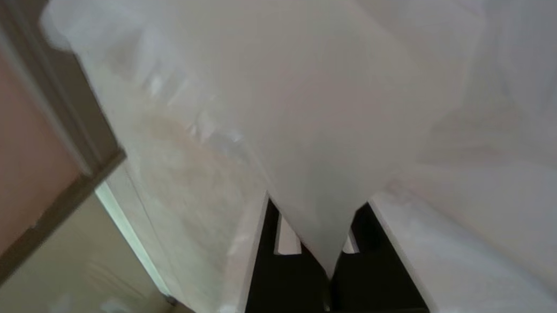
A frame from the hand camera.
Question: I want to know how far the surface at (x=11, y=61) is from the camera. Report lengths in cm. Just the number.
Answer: 24.4

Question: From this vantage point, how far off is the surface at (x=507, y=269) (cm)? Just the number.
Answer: 23.7

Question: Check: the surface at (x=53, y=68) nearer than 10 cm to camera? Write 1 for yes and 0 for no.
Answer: 0

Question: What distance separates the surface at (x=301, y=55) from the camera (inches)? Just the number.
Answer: 6.9

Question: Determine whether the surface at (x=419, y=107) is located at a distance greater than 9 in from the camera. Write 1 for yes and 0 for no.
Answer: 0

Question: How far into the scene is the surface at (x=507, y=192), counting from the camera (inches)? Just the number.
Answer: 7.6

